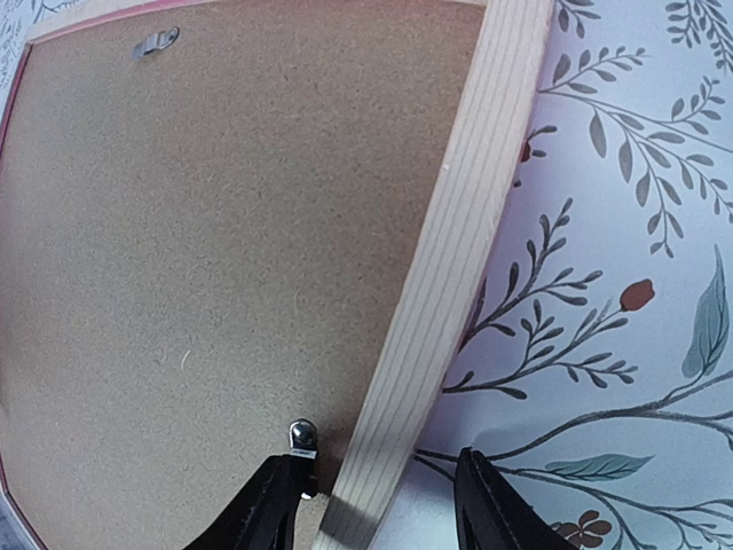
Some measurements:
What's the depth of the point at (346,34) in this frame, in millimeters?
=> around 97 mm
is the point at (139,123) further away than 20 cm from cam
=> no
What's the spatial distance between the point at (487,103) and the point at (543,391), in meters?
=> around 0.071 m
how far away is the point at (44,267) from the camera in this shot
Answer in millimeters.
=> around 149 mm
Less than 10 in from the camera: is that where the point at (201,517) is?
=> yes
